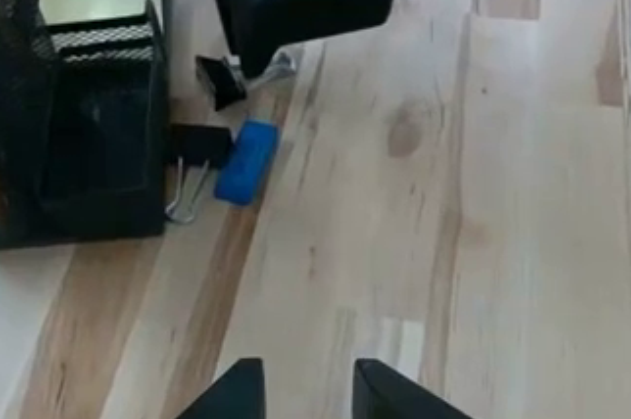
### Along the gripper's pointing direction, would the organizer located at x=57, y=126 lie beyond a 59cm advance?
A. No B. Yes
A

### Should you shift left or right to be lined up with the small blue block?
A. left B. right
A

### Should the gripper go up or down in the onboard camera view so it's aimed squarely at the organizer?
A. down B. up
B

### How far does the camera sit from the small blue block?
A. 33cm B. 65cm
A

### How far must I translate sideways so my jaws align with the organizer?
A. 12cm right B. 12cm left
B

